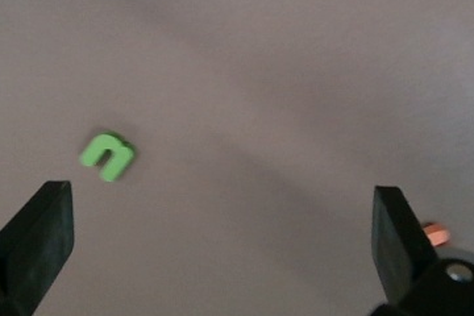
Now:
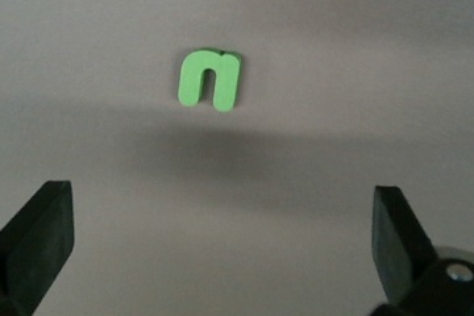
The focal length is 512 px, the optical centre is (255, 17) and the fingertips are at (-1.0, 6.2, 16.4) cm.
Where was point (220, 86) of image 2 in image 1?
[112, 164]
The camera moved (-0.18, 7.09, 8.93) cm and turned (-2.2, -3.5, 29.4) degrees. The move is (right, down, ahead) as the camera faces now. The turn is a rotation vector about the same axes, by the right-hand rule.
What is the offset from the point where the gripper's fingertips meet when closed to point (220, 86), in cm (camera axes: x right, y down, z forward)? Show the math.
In image 1: (112, 164)
Lens distortion: small
With the camera's turn undone = (112, 164) rotated by (2.2, 3.5, -29.4) degrees = (228, 185)
Shift in y = 185 - 86 = 99 px
Pixels from centre = 185 - 17 = 168 px
Depth = (focal length × move down - pixels from centre × move ahead) / shift = (512 × 7.09 - 168 × 8.93) / 99 = (3630.08 - 1500.24) / 99 = 2129.84 / 99 = 21.5 cm
Right of the camera = (x - centre x) × depth / focal length = (220 - 255) × 21.5 / 512 = -1.5 cm
Down from the camera = (y - centre y) × depth / focal length = (86 - 17) × 21.5 / 512 = 2.9 cm
From the fingertips = (right, down, depth) - fingertips = (-1.5, 2.9, 21.5) - (-1.0, 6.2, 16.4) = (-0.5, -3.3, 5.1) cm
Between the fingers? no
